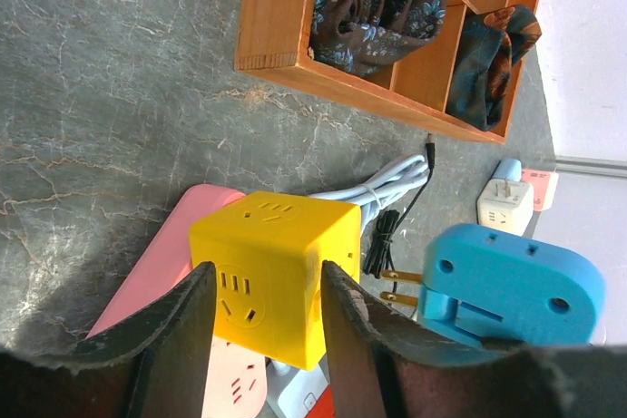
- Would a person carrying the yellow cube at pixel (267, 239) over to the blue adapter block at pixel (510, 287) have to move it toward the right or the left side of the photo?
- right
- Is the blue adapter block at pixel (510, 287) narrow enough for a 7.8 centimetres grip? (yes/no)
- yes
